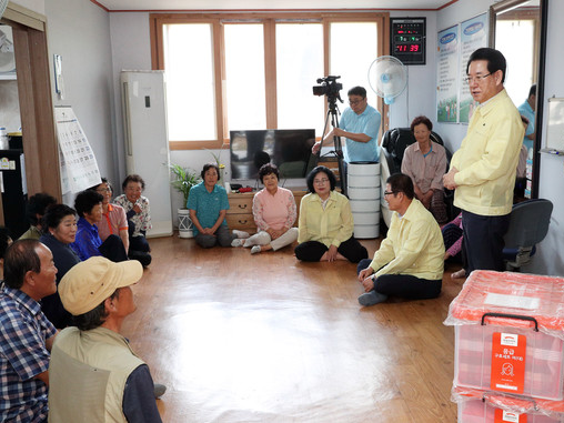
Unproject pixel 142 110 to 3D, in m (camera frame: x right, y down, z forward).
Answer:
(-1.50, -1.09, 6.33)

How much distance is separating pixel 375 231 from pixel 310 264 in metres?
1.17

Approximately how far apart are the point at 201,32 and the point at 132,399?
19.6 ft

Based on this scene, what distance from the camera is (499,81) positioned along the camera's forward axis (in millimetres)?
2760

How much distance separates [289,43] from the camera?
22.5 feet

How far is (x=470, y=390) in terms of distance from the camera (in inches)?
83.9

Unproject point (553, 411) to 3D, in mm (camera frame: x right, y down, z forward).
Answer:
(942, 693, 2023)

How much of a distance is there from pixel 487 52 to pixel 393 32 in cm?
436

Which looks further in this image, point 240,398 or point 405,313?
point 405,313

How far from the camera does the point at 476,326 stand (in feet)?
6.82

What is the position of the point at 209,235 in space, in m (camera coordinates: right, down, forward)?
(-0.73, 0.25, 5.90)

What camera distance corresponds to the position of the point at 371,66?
619cm

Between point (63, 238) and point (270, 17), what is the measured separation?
435 cm

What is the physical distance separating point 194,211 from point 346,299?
7.74ft

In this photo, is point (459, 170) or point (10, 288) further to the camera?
point (459, 170)

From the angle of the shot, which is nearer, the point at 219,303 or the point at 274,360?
the point at 274,360

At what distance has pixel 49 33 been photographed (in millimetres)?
4658

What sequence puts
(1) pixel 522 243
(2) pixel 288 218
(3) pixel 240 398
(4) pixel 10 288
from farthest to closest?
(2) pixel 288 218
(1) pixel 522 243
(3) pixel 240 398
(4) pixel 10 288

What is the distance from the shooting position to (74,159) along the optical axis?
16.4 ft

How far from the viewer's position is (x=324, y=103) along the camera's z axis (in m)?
6.97

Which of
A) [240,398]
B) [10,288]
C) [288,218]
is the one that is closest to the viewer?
[10,288]

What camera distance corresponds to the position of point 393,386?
2.83m

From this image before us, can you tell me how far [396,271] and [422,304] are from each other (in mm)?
289
